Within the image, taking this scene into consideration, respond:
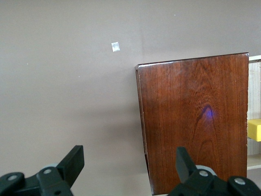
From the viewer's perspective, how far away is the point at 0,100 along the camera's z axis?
56.0cm

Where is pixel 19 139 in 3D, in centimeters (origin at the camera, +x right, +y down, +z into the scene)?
(-42.3, 15.0, 58.7)

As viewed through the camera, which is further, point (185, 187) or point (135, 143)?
point (135, 143)

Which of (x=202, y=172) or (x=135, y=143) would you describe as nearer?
(x=202, y=172)

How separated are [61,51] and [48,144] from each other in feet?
1.140

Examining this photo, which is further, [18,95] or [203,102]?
[18,95]

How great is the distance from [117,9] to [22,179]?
1.791ft

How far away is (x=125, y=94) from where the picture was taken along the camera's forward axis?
0.571 metres

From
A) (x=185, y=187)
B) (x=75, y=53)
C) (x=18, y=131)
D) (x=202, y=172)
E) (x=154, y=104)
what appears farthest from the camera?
(x=18, y=131)

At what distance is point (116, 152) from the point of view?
1.992 feet

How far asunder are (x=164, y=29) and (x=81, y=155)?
0.511 meters

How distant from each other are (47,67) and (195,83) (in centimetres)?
48.2

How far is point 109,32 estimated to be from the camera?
1.749ft

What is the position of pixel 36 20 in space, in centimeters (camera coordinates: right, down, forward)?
(-31.5, -26.1, 52.0)

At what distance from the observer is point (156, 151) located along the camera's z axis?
1.275 feet

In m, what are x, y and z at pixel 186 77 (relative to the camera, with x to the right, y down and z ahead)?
(0.125, -0.052, 0.360)

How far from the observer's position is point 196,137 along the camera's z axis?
0.387 m

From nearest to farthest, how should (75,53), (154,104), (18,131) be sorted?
1. (154,104)
2. (75,53)
3. (18,131)

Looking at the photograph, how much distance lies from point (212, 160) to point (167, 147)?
0.418 feet

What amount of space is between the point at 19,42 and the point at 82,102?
0.289 meters

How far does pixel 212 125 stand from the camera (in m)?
0.382

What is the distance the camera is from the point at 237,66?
361 millimetres

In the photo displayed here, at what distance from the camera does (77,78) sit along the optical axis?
1.826 feet
